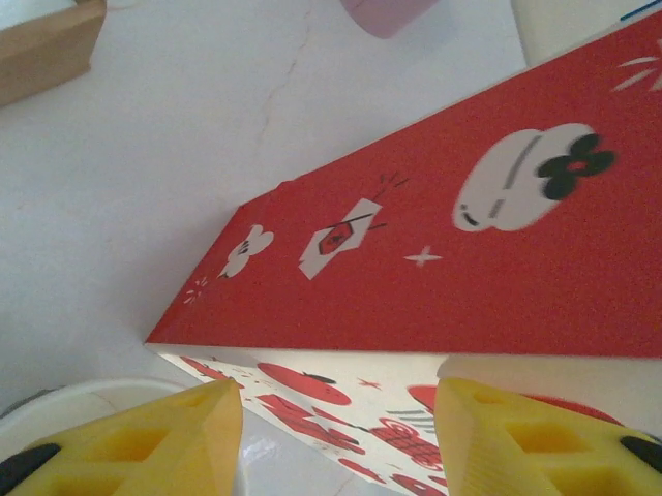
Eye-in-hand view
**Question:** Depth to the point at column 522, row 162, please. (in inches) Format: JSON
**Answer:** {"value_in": 4.1}

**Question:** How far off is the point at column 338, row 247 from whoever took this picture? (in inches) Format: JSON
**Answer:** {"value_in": 5.6}

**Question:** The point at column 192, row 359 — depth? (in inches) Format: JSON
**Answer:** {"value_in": 7.8}

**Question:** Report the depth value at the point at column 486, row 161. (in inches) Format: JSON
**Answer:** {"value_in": 4.5}

